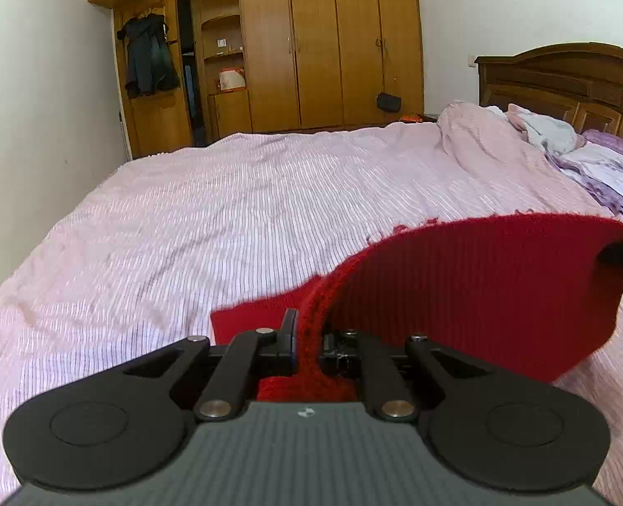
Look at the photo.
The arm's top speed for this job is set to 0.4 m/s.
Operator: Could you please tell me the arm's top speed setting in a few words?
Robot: 0.4 m/s
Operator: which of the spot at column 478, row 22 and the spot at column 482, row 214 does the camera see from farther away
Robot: The spot at column 478, row 22.
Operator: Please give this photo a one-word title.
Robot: Bedroom
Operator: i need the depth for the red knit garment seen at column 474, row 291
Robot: 0.146m.
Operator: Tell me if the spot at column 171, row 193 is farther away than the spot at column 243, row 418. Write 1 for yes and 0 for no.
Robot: 1
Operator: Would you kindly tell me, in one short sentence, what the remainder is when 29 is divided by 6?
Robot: The remainder is 5.
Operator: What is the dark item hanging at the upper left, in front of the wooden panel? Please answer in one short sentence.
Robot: It looks like a dark jacket or similar piece of clothing.
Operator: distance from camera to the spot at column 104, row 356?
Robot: 0.292m.
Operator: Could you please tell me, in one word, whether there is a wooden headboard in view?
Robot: Yes
